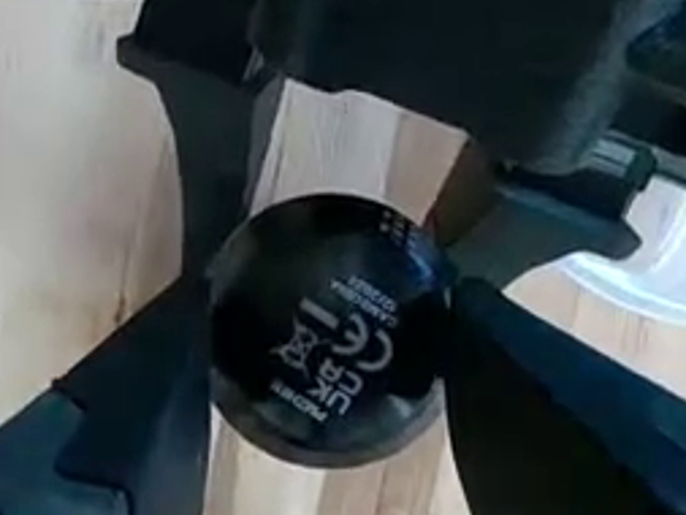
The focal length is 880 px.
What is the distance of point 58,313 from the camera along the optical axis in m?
0.31

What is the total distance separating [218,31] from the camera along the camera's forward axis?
0.498ft

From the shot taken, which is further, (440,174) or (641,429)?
(440,174)

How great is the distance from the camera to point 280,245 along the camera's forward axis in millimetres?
104

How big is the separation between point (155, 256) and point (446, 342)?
22.4cm

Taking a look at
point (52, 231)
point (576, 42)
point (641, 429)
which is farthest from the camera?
point (52, 231)

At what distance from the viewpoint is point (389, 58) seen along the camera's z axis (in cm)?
12.7

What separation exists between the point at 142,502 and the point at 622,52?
0.09 metres

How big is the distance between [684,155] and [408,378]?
9.1cm

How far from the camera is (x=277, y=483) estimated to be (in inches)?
12.94

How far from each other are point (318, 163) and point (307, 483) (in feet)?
0.39

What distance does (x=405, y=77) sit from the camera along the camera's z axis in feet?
0.42

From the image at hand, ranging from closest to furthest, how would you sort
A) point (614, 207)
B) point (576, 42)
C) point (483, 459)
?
point (483, 459) → point (576, 42) → point (614, 207)

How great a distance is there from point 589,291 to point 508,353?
278mm

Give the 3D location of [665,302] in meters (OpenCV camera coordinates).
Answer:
(0.124, 0.016, 0.354)

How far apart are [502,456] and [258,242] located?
0.04 metres

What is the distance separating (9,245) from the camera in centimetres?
30.2

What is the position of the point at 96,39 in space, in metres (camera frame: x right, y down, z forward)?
(-0.090, -0.080, 0.306)

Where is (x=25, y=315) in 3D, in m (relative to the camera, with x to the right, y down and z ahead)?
(-0.112, 0.020, 0.304)

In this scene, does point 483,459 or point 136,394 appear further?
point 483,459

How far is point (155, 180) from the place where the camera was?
0.31m

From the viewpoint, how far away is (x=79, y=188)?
0.31 m

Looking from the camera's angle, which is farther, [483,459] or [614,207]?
[614,207]
